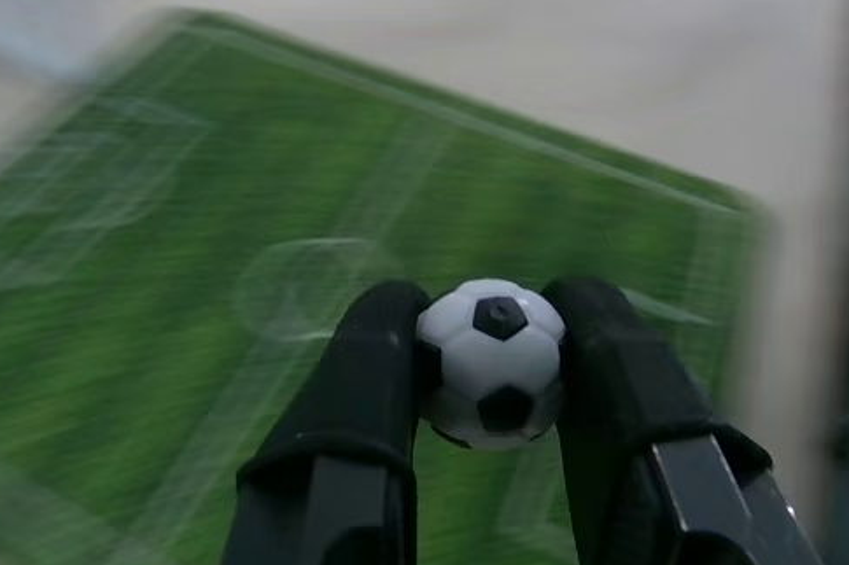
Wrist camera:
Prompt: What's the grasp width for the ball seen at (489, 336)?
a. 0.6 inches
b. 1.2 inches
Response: a

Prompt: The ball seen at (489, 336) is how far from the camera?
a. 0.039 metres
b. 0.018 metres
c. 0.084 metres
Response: c

